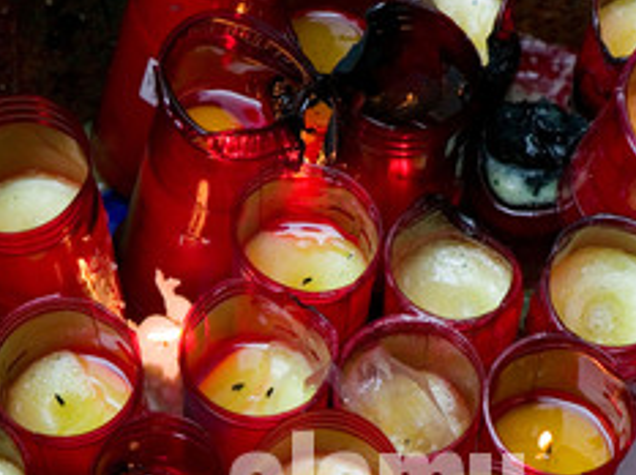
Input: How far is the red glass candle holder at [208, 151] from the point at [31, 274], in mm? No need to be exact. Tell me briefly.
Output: Close to 85mm.
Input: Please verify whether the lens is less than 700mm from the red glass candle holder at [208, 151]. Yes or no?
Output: No
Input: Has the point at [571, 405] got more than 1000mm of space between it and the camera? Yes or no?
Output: No
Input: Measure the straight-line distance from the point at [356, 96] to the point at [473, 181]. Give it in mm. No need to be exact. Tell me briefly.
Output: Approximately 94mm.
